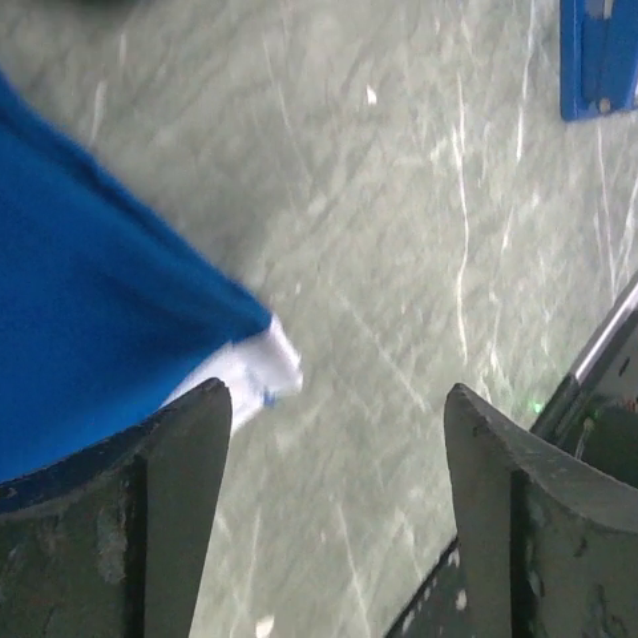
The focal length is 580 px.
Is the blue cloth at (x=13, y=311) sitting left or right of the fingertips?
left

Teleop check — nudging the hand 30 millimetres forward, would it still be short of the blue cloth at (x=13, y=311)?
no

